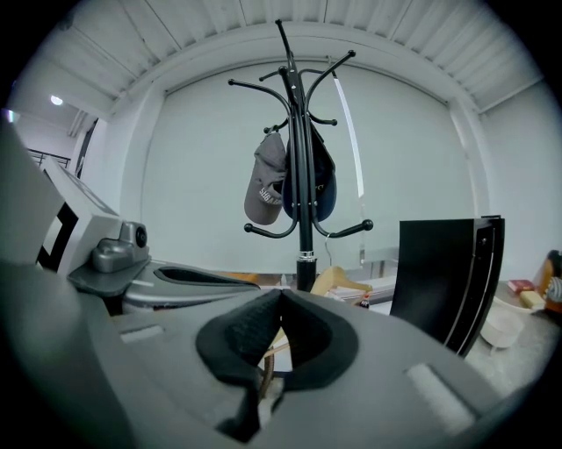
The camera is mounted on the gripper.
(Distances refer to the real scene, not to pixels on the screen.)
Question: Report the point-to-point distance between the spot at pixel (x=184, y=210) and the spot at pixel (x=241, y=229). Tell me briefly.
Answer: ~45.1 cm

Question: Can you measure the spot at pixel (x=234, y=231) to the spot at pixel (x=305, y=252)? Tell me briefly.
Answer: The distance is about 58.3 cm.

Question: What's the spatial distance between the spot at pixel (x=189, y=132) and the spot at pixel (x=398, y=273)? Tell me briefly.
Answer: 164.3 cm or so.

Question: 50 cm — is the spot at pixel (x=305, y=252) closer than that to the camera?
Answer: Yes.

